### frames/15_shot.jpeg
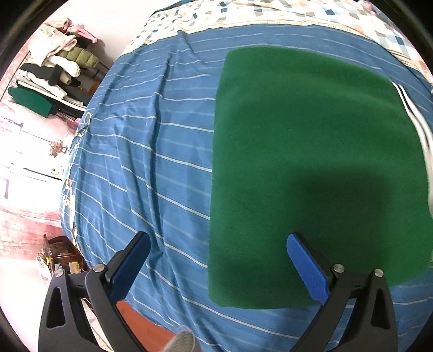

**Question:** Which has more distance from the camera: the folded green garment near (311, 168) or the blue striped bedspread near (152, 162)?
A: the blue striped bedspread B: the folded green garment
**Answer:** A

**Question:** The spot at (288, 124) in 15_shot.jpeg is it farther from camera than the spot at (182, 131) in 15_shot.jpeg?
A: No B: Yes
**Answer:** A

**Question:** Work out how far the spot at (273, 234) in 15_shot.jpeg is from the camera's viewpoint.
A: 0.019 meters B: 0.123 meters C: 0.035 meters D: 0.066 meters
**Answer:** B

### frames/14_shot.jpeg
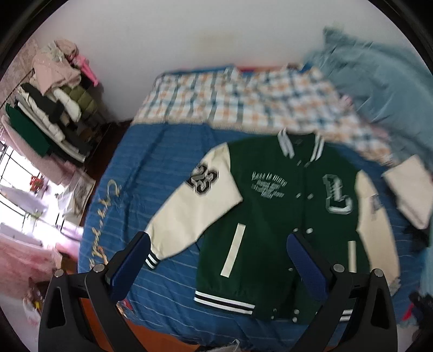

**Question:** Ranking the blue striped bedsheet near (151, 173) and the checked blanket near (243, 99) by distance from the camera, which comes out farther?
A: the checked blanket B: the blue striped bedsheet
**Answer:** A

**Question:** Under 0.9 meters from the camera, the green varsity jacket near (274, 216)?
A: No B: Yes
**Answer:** B

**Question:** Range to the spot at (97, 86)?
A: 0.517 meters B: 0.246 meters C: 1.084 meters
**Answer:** C

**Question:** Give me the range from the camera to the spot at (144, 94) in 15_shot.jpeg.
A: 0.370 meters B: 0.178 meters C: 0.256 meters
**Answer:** A

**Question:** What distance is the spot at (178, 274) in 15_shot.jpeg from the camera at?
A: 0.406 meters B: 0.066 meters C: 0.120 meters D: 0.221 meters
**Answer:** D

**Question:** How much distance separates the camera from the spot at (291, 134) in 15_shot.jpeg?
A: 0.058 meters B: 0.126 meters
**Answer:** B

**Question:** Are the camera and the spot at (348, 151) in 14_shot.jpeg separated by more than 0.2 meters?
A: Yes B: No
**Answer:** A

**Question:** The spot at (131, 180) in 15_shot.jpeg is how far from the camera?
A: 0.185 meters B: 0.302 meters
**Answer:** B

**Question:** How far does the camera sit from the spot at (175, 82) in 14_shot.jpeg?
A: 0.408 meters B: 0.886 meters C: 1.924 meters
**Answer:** B

